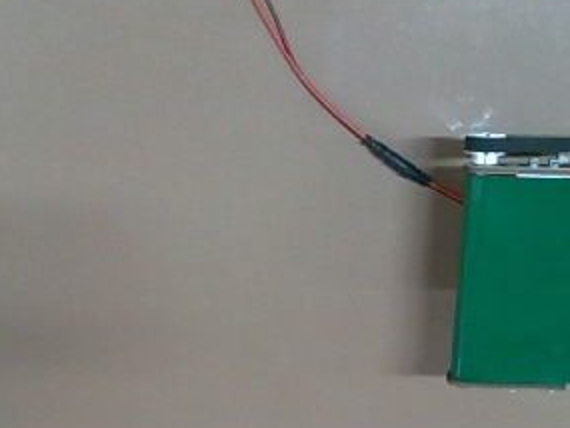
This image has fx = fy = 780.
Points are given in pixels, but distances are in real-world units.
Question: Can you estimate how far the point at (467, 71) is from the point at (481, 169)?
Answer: Roughly 9.1 cm in a straight line.

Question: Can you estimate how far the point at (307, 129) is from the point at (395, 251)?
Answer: Roughly 11.7 cm in a straight line.

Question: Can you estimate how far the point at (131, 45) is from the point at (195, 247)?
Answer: Roughly 15.9 cm in a straight line.

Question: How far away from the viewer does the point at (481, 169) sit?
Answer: The depth is 53.8 cm.

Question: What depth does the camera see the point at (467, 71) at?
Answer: The point at (467, 71) sits about 58.9 cm away.

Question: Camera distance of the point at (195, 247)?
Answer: I'd estimate 60.0 cm.

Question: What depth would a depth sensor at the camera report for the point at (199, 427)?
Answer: About 62.7 cm from the camera.

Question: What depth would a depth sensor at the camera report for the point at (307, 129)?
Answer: Depth: 58.9 cm.

